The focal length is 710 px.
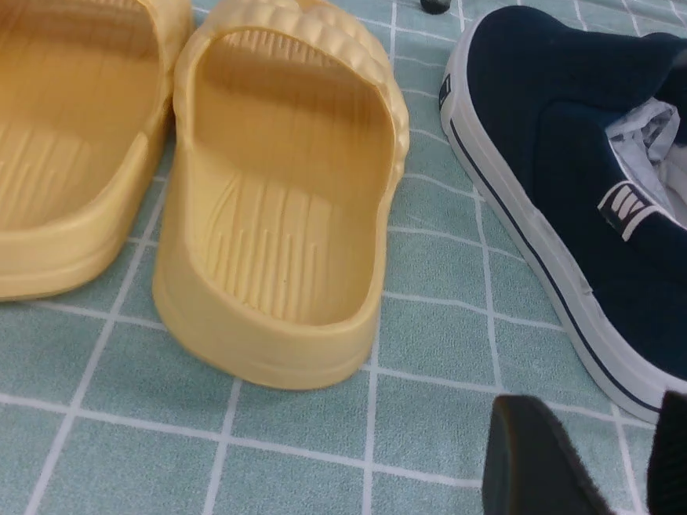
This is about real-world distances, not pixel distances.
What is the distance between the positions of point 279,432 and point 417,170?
167mm

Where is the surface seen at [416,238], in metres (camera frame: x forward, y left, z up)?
(0.314, -0.032, 0.008)

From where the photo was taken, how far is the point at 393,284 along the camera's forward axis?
0.291 metres

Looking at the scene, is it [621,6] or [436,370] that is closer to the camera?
[436,370]

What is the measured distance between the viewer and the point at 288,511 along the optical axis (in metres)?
0.212

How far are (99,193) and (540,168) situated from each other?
0.180m

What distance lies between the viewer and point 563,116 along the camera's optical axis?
0.987 feet

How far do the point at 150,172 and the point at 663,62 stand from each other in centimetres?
21.0

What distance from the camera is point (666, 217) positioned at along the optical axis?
24.6 cm

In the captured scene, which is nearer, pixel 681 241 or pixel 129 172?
pixel 681 241

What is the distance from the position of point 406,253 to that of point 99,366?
0.445ft

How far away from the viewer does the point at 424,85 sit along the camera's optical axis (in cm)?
41.3

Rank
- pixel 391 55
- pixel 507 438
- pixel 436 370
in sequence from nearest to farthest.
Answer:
pixel 507 438 < pixel 436 370 < pixel 391 55

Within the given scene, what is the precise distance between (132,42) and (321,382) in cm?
20.9

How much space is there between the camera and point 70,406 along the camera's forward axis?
22.0cm

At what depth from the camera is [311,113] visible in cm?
34.5

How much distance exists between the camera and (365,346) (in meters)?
0.241

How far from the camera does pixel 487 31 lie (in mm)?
349

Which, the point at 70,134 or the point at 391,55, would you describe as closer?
the point at 70,134

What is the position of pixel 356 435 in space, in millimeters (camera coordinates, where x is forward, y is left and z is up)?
(236, -4, -60)

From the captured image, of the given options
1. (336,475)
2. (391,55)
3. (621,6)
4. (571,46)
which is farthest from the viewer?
(621,6)

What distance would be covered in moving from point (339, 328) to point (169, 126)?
135 mm

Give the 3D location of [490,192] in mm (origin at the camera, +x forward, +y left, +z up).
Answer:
(341, -70, 31)
